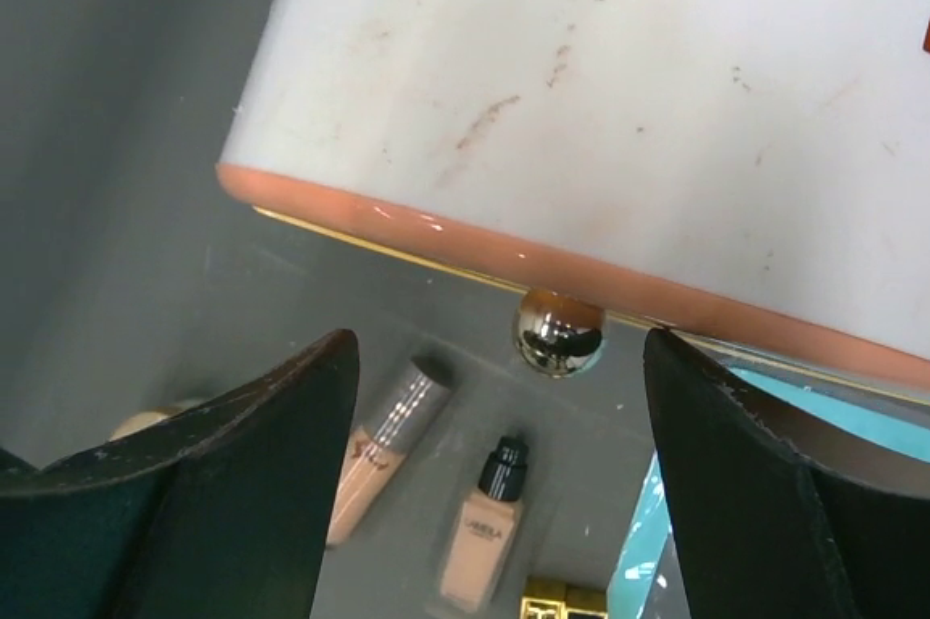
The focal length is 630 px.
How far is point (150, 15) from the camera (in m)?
0.40
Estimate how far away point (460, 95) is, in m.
0.12
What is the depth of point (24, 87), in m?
0.41
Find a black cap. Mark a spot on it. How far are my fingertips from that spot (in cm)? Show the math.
Where the fingertips would meet: at (499, 342), depth ≈ 14.9 cm
Black cap: at (503, 476), depth ≈ 33.9 cm
Forward = object depth - fingertip depth = 33.9 - 14.9 = 19.0 cm
Right of the fingertips ≈ -0.3 cm
Down from the fingertips ≈ 9.8 cm
Total distance = sqrt(forward^2 + right^2 + down^2) = sqrt(19.0^2 + (-0.3)^2 + 9.8^2) = 21.4 cm
